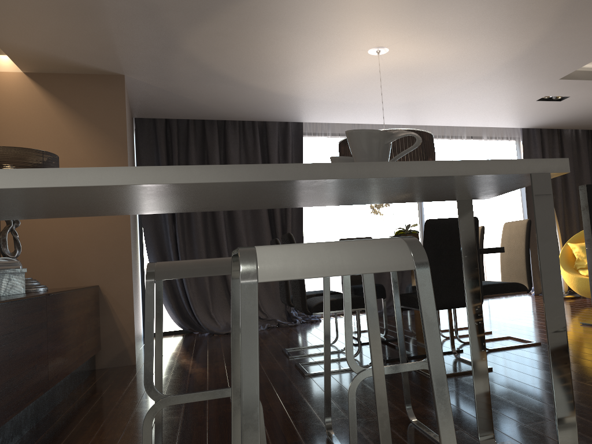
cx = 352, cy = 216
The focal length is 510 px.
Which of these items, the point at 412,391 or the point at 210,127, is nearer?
the point at 412,391

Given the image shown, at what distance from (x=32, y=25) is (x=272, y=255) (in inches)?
141

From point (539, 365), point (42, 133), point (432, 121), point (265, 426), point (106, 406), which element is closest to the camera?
point (265, 426)

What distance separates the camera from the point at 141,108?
5.41m

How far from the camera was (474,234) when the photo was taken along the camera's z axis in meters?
2.01

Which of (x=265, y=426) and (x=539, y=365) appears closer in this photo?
(x=265, y=426)

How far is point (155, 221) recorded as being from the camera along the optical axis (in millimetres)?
6007

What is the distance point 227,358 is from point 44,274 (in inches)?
64.4

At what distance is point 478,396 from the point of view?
195cm

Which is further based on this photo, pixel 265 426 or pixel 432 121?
pixel 432 121

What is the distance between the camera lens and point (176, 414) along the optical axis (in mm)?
2706

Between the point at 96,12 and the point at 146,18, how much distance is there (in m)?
0.31

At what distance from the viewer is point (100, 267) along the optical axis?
4266 millimetres

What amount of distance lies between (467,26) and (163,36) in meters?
2.32

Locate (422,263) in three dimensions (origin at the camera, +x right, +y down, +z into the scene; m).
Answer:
(0.13, 0.09, 0.94)

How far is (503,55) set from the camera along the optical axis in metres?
4.65

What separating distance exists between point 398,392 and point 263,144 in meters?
4.41

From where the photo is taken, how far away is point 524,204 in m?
8.12

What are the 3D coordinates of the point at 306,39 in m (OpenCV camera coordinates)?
(-0.36, -1.40, 4.02)

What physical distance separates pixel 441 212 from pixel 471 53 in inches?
129

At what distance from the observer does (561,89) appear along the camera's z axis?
230 inches

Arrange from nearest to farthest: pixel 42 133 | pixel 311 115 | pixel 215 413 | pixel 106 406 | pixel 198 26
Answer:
pixel 215 413
pixel 106 406
pixel 198 26
pixel 42 133
pixel 311 115

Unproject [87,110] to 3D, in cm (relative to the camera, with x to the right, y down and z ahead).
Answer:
(-226, -91, 435)
